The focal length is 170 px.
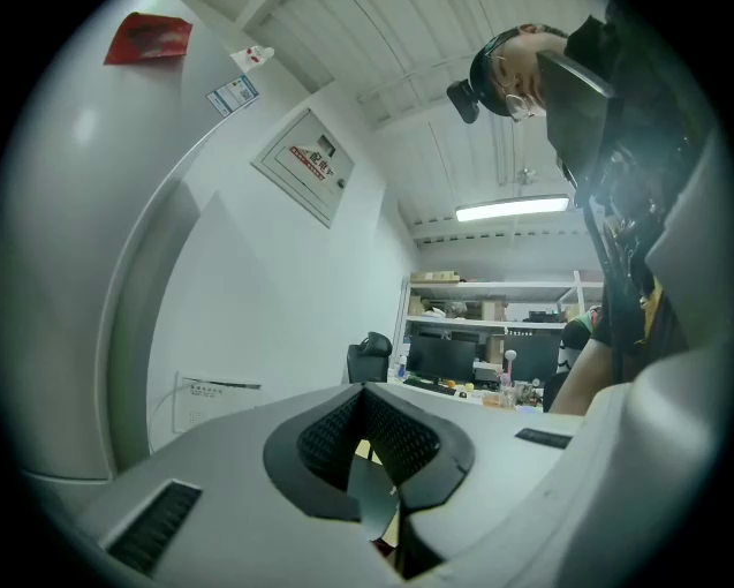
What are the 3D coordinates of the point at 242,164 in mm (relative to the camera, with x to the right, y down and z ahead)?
(-465, -489, 476)

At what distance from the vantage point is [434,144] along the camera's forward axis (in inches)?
52.27

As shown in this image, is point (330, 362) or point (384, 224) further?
point (384, 224)

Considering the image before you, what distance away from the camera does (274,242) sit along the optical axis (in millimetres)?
627

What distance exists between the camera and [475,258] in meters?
2.41

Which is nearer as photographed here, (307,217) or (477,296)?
(307,217)

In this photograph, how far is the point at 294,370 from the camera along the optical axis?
2.305ft

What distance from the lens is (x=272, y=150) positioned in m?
0.56

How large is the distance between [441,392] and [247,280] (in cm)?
146.3

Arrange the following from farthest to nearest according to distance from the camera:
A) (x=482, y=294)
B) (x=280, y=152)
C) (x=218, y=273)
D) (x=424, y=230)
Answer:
1. (x=424, y=230)
2. (x=482, y=294)
3. (x=280, y=152)
4. (x=218, y=273)

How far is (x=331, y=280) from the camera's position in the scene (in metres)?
0.89

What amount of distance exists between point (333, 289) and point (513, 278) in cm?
309.2

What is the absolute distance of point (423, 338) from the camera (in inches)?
64.26

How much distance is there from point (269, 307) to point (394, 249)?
5.550 ft

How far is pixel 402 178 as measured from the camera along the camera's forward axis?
1800 mm

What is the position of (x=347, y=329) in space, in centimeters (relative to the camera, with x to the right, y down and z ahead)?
(-11.5, 20.8, 100.4)

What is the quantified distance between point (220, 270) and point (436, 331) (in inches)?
99.41

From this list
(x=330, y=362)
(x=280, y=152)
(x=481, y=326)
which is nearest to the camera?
(x=280, y=152)

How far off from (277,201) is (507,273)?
3.32 meters

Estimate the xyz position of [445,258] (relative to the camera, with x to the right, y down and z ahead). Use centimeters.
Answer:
(127.4, -57.4, 265.8)

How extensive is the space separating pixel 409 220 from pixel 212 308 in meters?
2.62

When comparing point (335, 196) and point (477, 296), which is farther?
point (477, 296)

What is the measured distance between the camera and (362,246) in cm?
111.0
